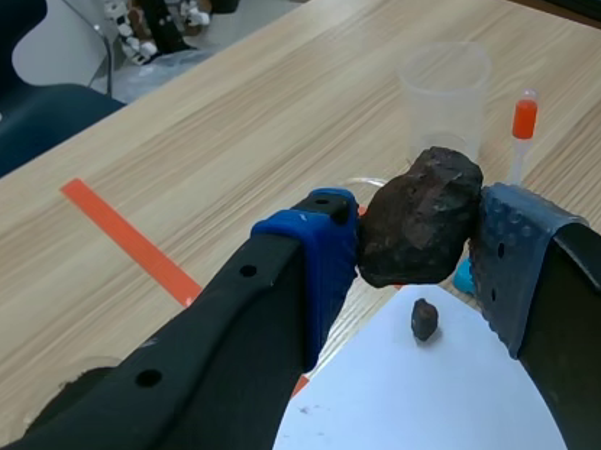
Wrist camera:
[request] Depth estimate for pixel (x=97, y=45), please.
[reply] Maybe 72.3 in.
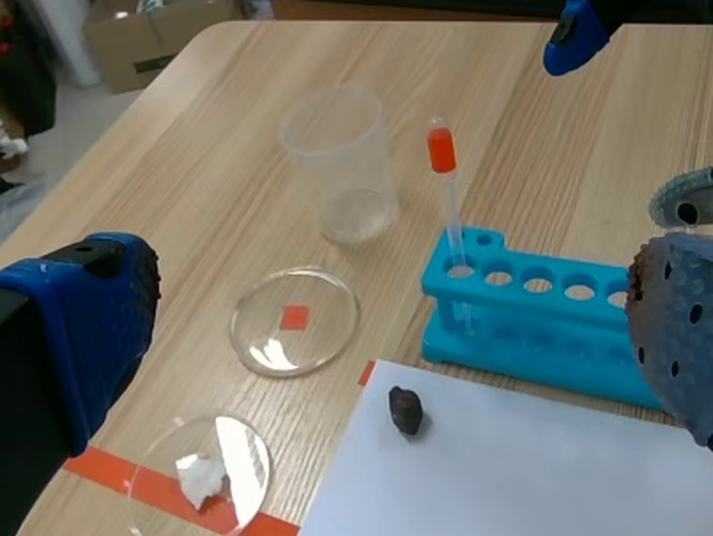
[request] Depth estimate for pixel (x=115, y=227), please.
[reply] Maybe 23.5 in.
